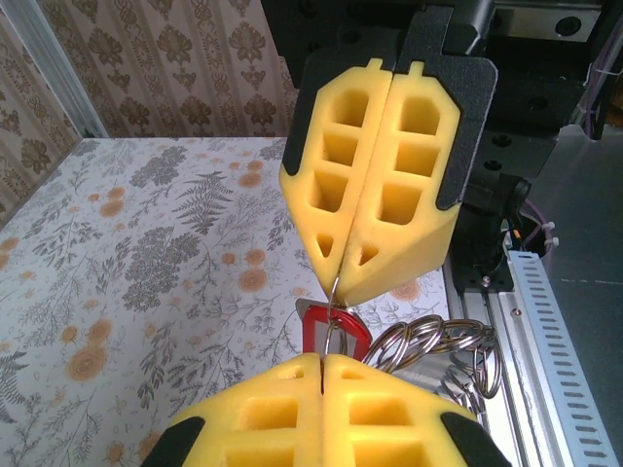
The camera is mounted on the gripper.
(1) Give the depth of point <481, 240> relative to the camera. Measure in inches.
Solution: 19.6 in
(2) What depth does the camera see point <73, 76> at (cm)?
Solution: 77.1 cm
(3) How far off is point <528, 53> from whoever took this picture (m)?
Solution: 0.120 m
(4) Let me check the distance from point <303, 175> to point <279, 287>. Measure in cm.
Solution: 41.1 cm
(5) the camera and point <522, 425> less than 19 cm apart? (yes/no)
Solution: no
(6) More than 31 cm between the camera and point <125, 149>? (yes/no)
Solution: yes
